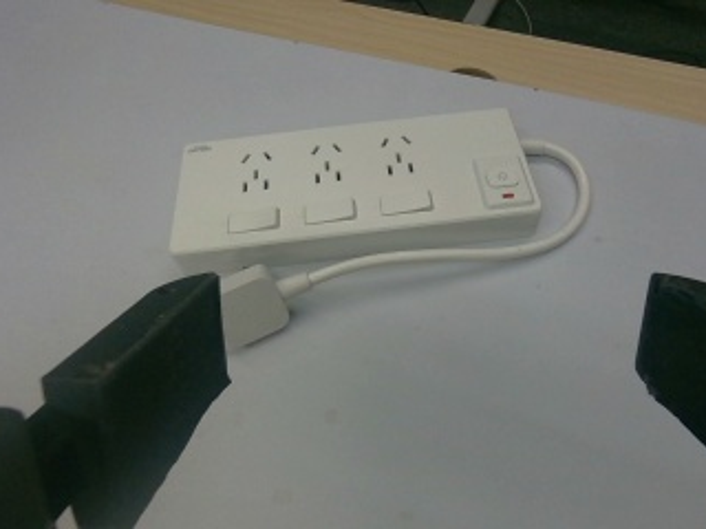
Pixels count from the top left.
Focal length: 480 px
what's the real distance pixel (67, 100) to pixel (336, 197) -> Looks like 26 cm.
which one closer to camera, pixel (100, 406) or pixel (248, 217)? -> Pixel (100, 406) is in front.
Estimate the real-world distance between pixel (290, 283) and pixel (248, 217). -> The distance is about 5 cm.
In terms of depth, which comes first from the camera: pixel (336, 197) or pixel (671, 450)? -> Pixel (671, 450) sits closer.
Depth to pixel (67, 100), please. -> Somewhere near 39 cm.
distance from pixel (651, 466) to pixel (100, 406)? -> Looks like 24 cm.
